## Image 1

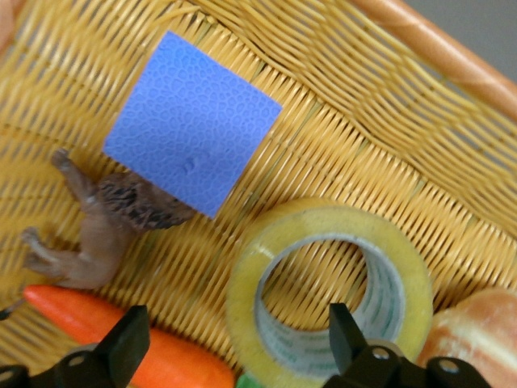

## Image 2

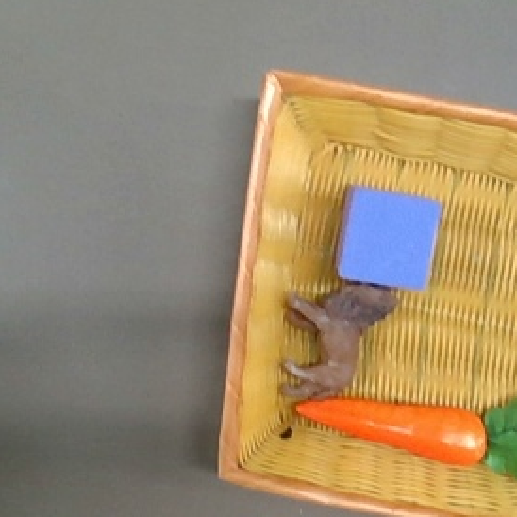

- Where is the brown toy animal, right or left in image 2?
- Right
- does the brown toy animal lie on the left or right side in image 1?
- Left
